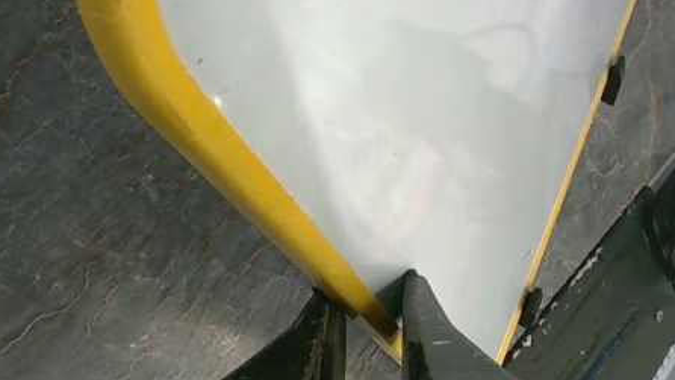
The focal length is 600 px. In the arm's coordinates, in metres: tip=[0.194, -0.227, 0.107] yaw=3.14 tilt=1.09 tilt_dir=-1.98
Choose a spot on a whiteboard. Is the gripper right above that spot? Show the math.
Whiteboard: at (400, 20)
Going straight down, the gripper lands at: (217, 283)
Gap right in the image ≈ -0.020 m, after correcting for the viewing angle (in raw pixels, the point is right of the landing spot)
Gap up in the image ≈ 0.053 m
Image right, in the arm's axes = (cos(yaw), sin(yaw)) = (cos(3.14), sin(3.14)) = (-1.000, 0.002)
Image up, in the arm's axes = (-sin(yaw), cos(yaw)) = (-0.002, -1.000)
Move = gap right * image right + gap up * image up = -0.020 * (-1.000, 0.002) + 0.053 * (-0.002, -1.000) = (0.020, -0.053) m
New position = tip + move = (0.194, -0.227) + (0.020, -0.053) = (0.214, -0.280) m
Length of the move = sqrt(0.020^2 + (-0.053)^2) = 0.057 m
Lined up (within 0.02 m)? 0.057 >= 0.02, so no
